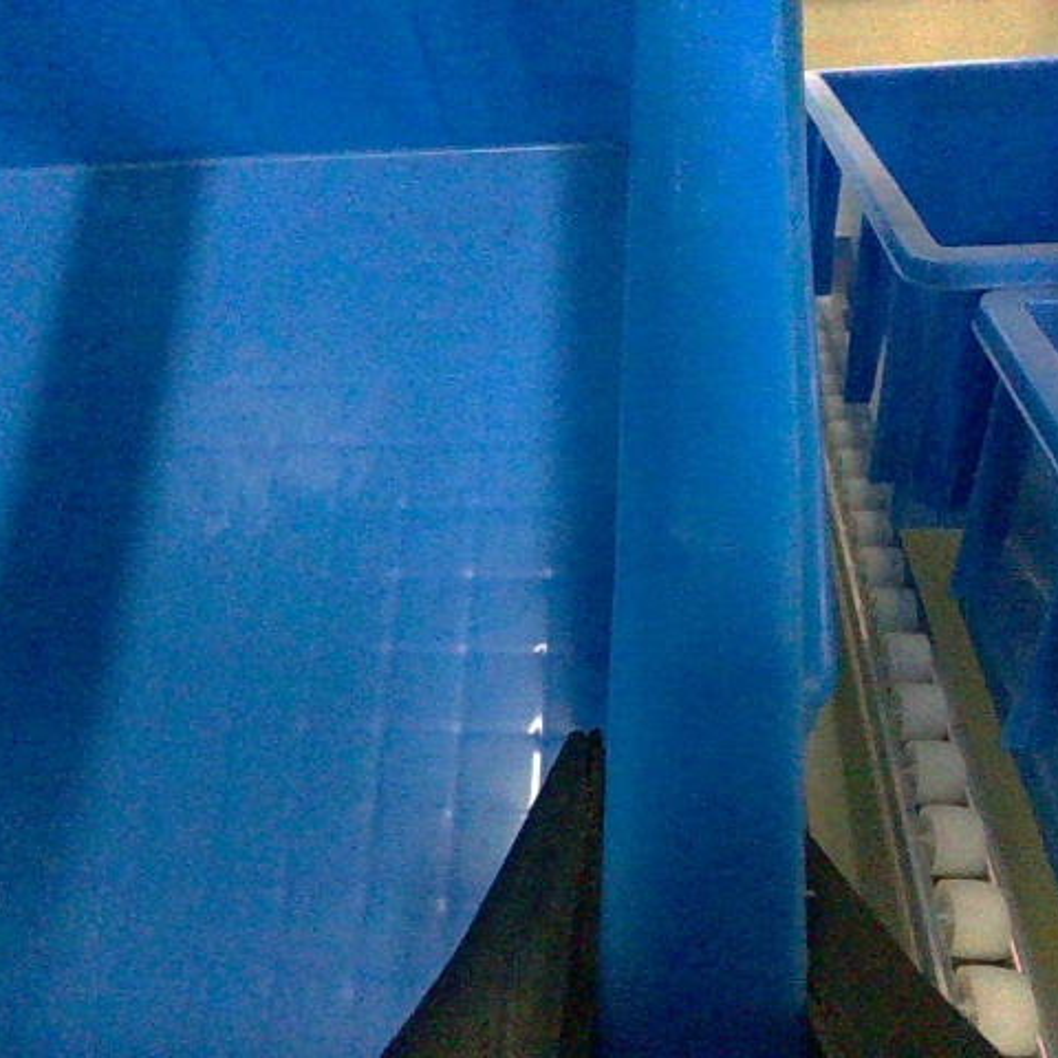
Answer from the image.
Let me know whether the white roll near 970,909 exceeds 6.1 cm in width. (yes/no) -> no
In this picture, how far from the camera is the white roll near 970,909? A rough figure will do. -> 37 cm
